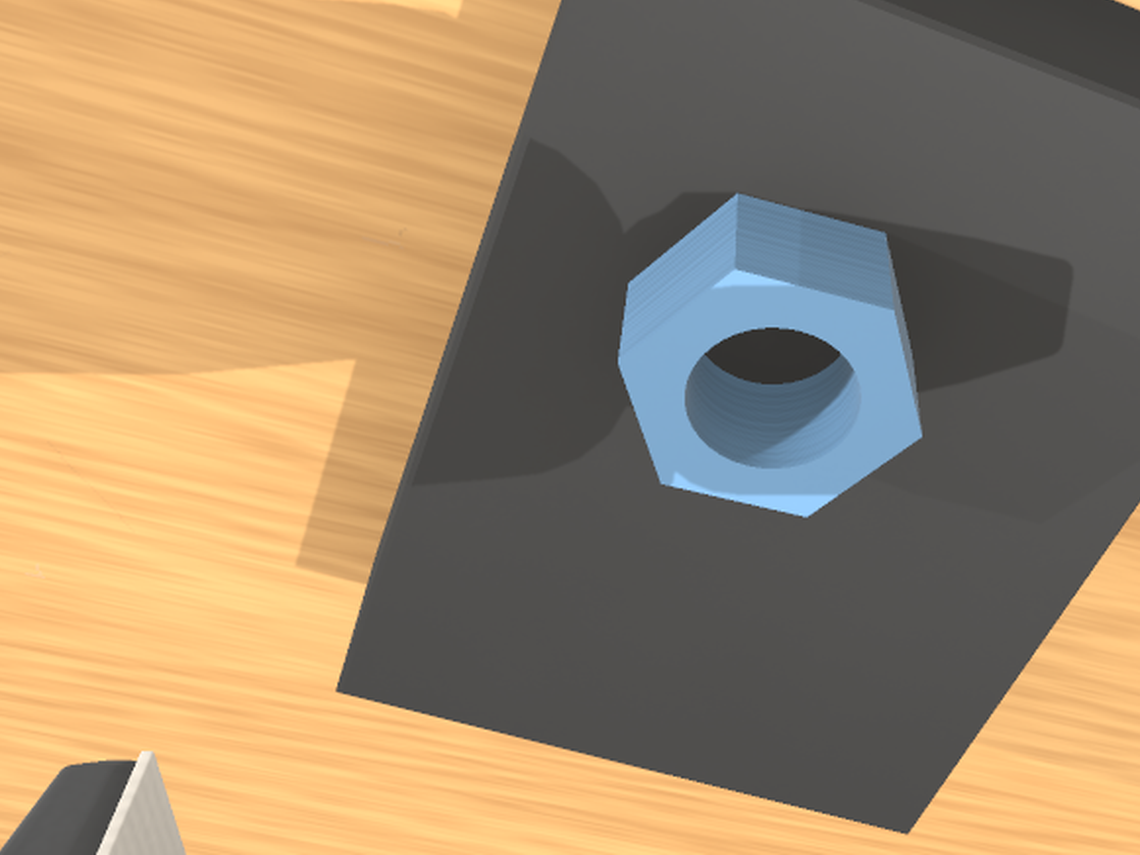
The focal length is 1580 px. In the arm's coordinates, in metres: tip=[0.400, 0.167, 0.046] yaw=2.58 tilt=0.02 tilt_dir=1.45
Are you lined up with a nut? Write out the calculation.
Nut: at (756, 420)
Where the gripper would land: (792, 290)
Error right in the image ≈ -0.004 m
Error up in the image ≈ -0.014 m
Image right, in the arm's axes = (cos(yaw), sin(yaw)) = (cos(2.58), sin(2.58)) = (-0.846, 0.533)
Image up, in the arm's axes = (-sin(yaw), cos(yaw)) = (-0.533, -0.846)
Move = error right × image right + error up × image up = -0.004 × (-0.846, 0.533) + (-0.014) × (-0.533, -0.846) = (0.011, 0.010) m
New position = tip + move = (0.400, 0.167) + (0.011, 0.010) = (0.411, 0.177) m
Length of the move = √(0.011² + 0.010²) = 0.015 m
Lined up (within 0.02 m)? 0.015 < 0.02, so yes
